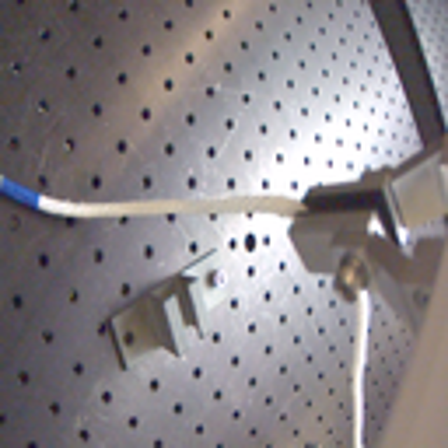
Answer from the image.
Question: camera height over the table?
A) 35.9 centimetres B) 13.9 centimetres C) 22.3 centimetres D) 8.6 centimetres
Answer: C

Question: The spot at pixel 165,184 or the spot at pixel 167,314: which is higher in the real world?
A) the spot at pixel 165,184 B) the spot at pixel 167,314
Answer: B

